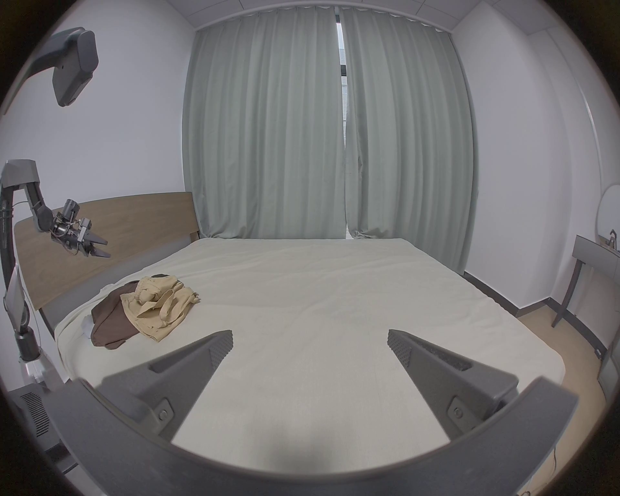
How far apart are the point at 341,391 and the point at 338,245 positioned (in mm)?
1041

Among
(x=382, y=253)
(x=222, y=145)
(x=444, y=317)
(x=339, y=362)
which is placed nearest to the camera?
(x=339, y=362)

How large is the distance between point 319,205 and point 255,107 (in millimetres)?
1045

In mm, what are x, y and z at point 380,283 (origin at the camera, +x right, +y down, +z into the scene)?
(314, 152, 702)

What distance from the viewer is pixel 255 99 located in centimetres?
110.6

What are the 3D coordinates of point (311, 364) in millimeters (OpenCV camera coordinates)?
(5, 270, 344)

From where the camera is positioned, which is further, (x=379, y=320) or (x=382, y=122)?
(x=382, y=122)

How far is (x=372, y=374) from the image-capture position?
0.993 ft

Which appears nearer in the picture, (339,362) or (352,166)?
(339,362)

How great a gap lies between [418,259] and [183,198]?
1938 millimetres

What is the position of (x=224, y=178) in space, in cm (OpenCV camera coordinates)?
(-76.2, -63.5, 134.3)

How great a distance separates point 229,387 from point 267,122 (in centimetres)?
161.7

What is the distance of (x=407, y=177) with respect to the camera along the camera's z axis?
1.25 meters

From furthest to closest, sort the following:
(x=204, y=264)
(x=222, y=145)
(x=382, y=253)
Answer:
1. (x=222, y=145)
2. (x=382, y=253)
3. (x=204, y=264)

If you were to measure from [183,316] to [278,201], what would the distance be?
1166 millimetres

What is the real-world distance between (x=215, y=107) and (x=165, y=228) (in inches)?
46.12

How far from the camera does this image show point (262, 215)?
1.44 meters

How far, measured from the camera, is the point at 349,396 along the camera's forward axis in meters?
0.26

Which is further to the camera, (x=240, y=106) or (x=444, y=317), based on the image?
(x=240, y=106)

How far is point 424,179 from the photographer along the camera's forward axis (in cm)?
123.3

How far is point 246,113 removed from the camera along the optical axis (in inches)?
44.42

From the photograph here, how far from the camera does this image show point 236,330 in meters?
0.45

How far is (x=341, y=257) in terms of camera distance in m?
1.01
